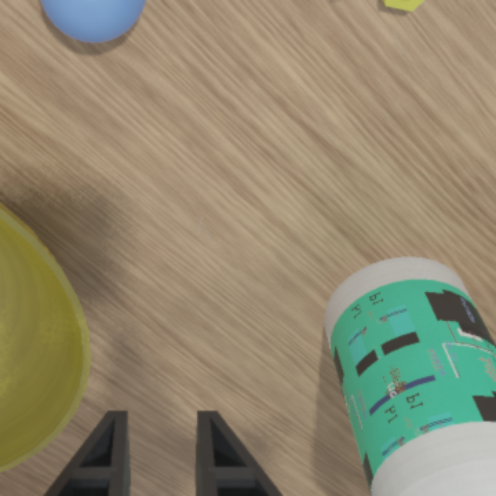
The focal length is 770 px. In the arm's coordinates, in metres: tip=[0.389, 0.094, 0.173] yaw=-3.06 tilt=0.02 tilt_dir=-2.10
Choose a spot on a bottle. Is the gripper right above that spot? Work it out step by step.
Bottle: pixel (431, 389)
Going straight down, the gripper lands at: (153, 1)
Error right in the picture ~ 0.095 m
Error up in the picture ~ -0.112 m
Picture right, in the arm's axes = (cos(yaw), sin(yaw)) = (cos(-3.06), sin(-3.06)) = (-0.997, -0.082)
Picture up, in the arm's axes = (-sin(yaw), cos(yaw)) = (0.082, -0.997)
Move = error right * picture right + error up * picture up = 0.095 * (-0.997, -0.082) + (-0.112) * (0.082, -0.997) = (-0.104, 0.104) m
Goal = tip + move = (0.389, 0.094) + (-0.104, 0.104) = (0.285, 0.198) m
Length of the move = sqrt((-0.104)**2 + 0.104**2) = 0.147 m
Lined up (within 0.02 m)? 0.147 >= 0.02, so no
